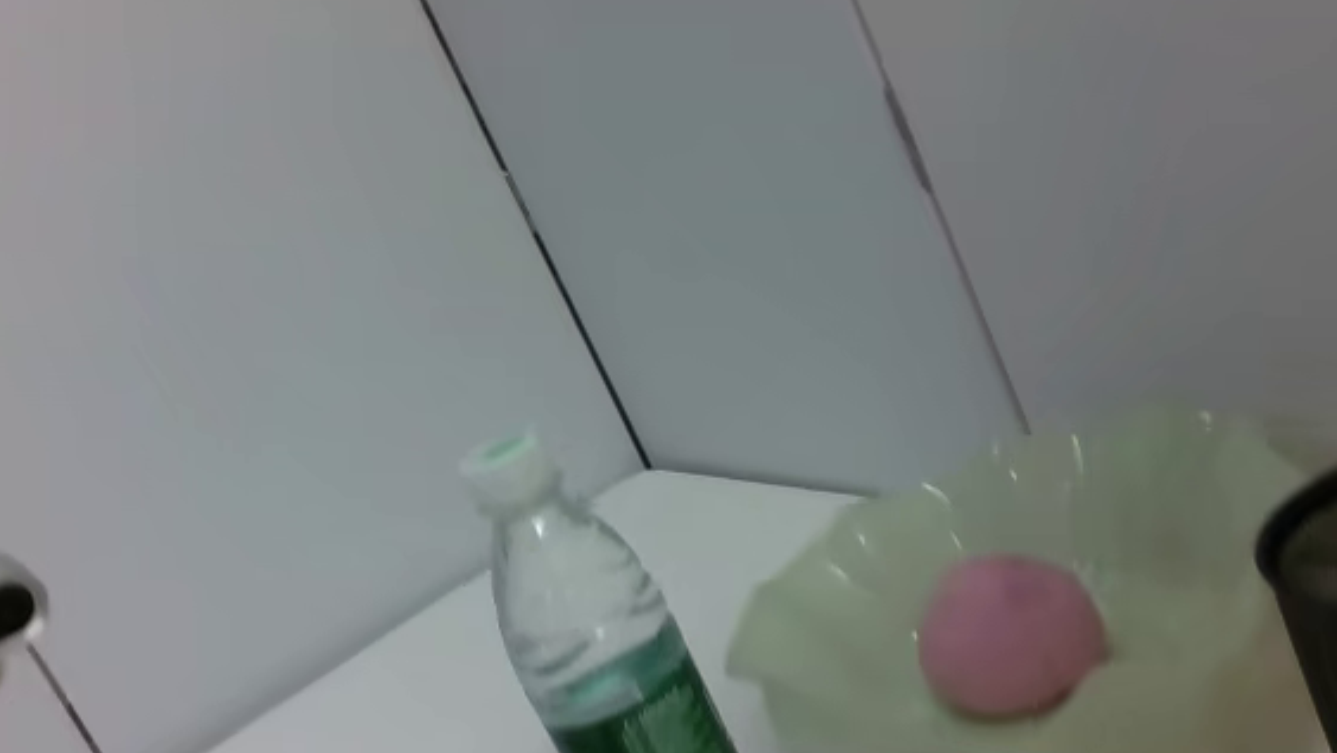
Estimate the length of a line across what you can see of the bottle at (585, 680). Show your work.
Real span ~ 5.8 cm
Edge pixels: (531, 706), (680, 635)
Span in the image = sqrt((680 - 531)**2 + (706 - 635)**2) = 165 px
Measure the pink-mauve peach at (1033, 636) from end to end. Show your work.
Real span ~ 6.6 cm
Edge pixels: (920, 636), (1105, 636)
Span in the image = 1105 - 920 = 185 px
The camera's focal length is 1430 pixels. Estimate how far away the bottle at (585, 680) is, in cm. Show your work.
Distance from the camera = focal length * real span / span in the image = 1430 * 5.8 / 165 = 50.3 cm
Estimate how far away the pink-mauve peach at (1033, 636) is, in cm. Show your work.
Distance from the camera = focal length * real span / span in the image = 1430 * 6.6 / 185 = 51.0 cm
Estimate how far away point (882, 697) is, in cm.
56.3
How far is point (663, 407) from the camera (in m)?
0.945
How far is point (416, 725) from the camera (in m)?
0.774
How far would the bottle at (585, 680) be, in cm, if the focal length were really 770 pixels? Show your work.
Distance from the camera = focal length * real span / span in the image = 770 * 5.8 / 165 = 27.1 cm
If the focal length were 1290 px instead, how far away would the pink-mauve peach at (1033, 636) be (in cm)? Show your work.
Distance from the camera = focal length * real span / span in the image = 1290 * 6.6 / 185 = 46.0 cm
